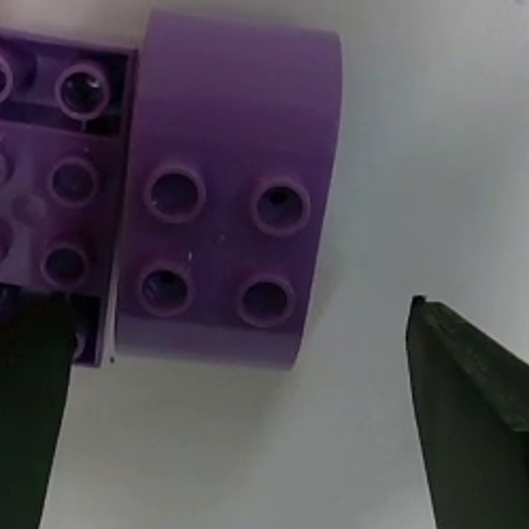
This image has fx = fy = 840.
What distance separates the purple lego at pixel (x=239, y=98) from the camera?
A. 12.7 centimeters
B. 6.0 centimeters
A
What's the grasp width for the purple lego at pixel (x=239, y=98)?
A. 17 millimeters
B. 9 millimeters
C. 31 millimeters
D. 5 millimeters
C
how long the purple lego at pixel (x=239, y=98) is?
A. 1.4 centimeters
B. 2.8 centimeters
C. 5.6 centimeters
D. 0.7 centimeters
C
